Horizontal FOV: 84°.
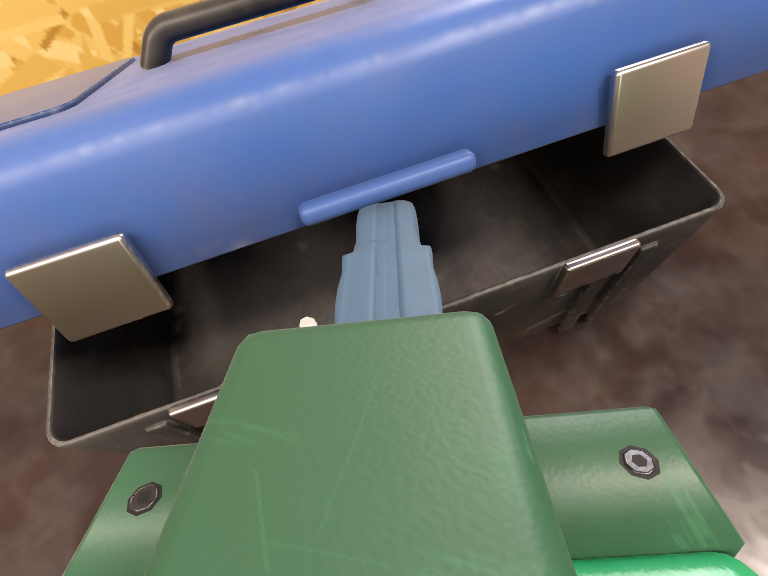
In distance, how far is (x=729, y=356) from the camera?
323 mm

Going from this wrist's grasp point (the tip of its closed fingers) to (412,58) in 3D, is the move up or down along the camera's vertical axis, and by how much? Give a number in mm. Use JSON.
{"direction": "up", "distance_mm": 51}

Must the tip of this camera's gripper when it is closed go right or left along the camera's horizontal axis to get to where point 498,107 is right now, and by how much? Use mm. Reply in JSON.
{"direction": "right", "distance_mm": 41}

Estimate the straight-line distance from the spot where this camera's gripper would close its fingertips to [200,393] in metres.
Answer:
0.138

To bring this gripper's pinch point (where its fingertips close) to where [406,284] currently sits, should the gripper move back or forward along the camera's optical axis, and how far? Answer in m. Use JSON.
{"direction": "back", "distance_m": 0.054}

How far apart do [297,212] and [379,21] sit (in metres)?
0.075

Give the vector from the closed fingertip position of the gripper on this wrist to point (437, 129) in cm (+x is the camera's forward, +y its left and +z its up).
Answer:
(-1.1, -1.8, 3.2)

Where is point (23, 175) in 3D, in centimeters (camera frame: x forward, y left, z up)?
(13.1, 11.2, 3.5)

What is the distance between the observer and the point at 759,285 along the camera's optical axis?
0.348m

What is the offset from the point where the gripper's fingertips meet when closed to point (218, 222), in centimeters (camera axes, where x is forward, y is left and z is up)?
(-1.3, 6.1, -0.2)

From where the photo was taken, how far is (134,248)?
0.147 metres

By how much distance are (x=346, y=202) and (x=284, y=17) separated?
0.168 meters

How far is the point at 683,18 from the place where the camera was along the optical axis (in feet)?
0.516

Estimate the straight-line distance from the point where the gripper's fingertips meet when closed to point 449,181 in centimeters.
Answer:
28.3

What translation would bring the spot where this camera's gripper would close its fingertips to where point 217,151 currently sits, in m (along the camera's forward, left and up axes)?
(-0.026, 0.057, 0.019)

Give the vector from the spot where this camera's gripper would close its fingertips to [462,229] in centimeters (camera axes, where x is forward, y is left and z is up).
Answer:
(23.3, -7.2, 2.9)

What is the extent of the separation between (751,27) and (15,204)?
273 millimetres

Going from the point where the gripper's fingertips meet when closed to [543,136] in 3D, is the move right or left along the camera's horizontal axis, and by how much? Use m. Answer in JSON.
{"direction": "right", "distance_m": 0.062}

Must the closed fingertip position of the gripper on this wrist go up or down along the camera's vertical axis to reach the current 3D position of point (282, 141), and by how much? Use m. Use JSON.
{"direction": "up", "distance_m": 0.024}

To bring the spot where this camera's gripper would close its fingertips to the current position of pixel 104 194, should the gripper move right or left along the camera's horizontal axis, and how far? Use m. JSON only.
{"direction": "left", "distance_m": 0.093}
